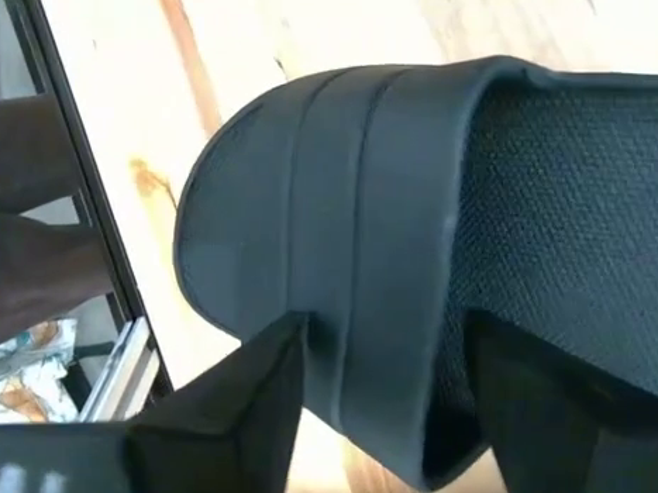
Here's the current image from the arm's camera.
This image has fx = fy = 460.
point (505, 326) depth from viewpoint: 0.092 m
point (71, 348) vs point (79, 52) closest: Point (79, 52)
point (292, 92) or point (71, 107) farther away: Point (71, 107)
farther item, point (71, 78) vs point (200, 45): Point (71, 78)
